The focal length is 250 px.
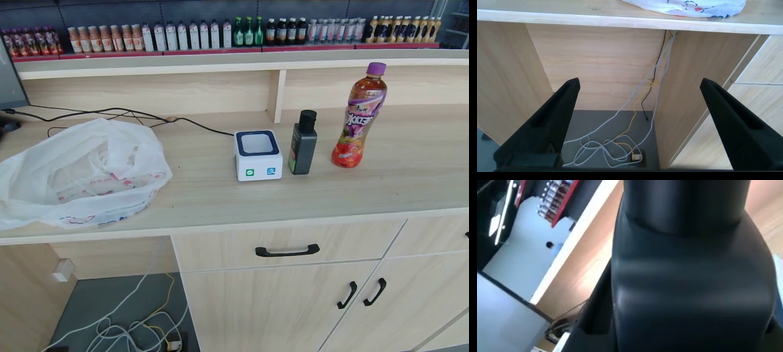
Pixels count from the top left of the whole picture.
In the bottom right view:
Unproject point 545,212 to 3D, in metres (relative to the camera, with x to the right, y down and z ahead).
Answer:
(-0.775, -0.500, 2.392)

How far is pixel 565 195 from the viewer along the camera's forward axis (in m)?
2.193

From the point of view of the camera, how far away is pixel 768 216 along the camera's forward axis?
0.270 meters

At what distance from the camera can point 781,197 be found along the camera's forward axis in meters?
0.267

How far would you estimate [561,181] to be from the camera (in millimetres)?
2124

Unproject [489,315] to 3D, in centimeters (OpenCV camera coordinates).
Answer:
(-36.1, 12.9, 67.7)

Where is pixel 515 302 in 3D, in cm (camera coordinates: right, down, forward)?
(-28.0, 9.0, 63.9)

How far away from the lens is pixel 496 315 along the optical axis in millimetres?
671

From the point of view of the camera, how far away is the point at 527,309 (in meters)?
0.640

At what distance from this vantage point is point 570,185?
212.3 centimetres

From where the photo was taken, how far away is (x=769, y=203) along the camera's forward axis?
0.279 meters

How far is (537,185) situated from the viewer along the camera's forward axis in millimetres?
2272
